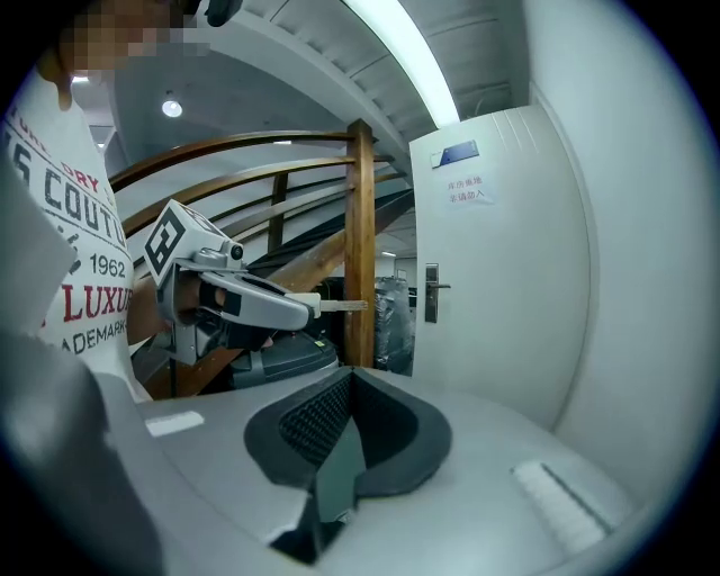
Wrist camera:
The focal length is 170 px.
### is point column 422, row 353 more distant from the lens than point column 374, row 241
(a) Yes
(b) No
b

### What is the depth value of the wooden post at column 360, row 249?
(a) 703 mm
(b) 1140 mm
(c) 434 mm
b

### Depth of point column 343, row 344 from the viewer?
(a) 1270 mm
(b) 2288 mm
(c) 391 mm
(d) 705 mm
a

